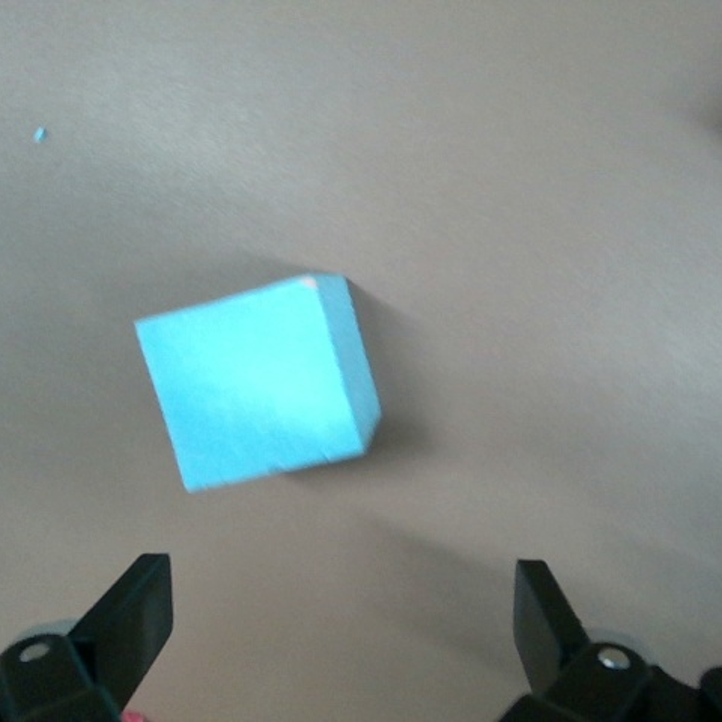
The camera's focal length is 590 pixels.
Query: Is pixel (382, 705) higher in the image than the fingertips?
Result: no
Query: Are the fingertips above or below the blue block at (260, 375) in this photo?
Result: below
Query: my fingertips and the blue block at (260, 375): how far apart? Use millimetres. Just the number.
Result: 69
